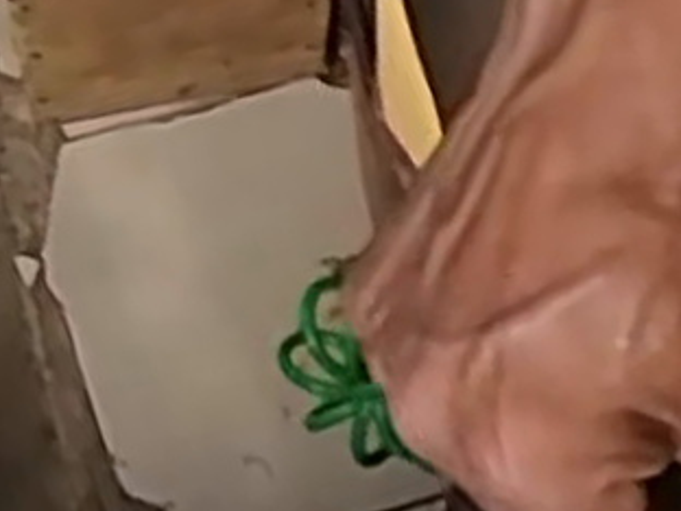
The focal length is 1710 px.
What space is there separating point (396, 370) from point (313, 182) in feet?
2.470

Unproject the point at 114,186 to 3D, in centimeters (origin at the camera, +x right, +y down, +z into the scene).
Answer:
(-14.4, -4.4, 108.4)

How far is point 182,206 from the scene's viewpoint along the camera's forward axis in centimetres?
108.8

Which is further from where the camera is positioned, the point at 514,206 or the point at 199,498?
the point at 199,498

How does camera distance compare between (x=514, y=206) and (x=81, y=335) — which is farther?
(x=81, y=335)

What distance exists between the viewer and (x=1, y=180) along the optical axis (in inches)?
43.16

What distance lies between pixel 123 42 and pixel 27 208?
0.135 m

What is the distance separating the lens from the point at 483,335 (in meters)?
0.335

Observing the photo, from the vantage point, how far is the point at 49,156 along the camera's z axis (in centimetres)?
111.1

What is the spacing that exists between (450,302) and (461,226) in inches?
0.66

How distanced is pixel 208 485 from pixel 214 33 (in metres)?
0.276

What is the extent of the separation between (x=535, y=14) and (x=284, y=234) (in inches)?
29.56

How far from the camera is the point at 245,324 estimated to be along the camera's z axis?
1.066m

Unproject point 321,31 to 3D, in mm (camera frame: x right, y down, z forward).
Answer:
(-12, -142, 1085)

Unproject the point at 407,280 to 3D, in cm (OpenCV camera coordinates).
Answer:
(1.4, 0.5, 35.9)

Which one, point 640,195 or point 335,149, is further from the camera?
point 335,149

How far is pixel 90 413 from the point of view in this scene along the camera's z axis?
1.046 metres

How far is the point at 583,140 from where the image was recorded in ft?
1.090

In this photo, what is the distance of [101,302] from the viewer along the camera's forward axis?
1052 mm

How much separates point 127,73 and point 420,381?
75.4 centimetres

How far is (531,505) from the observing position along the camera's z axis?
33.5cm
